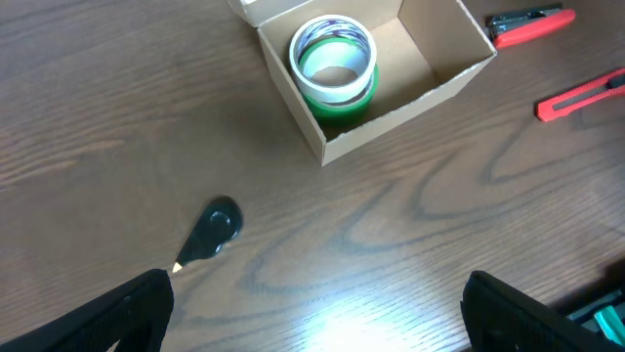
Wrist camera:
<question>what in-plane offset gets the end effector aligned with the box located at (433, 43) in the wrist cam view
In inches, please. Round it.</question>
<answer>6 to the right, 2 up</answer>
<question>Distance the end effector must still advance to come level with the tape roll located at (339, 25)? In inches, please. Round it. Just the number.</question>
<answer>12</answer>
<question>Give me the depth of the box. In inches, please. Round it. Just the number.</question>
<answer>15</answer>
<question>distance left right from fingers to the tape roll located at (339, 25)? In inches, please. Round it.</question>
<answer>1 to the right</answer>
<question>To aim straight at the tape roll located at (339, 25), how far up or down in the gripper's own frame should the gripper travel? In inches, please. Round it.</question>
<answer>3 up</answer>
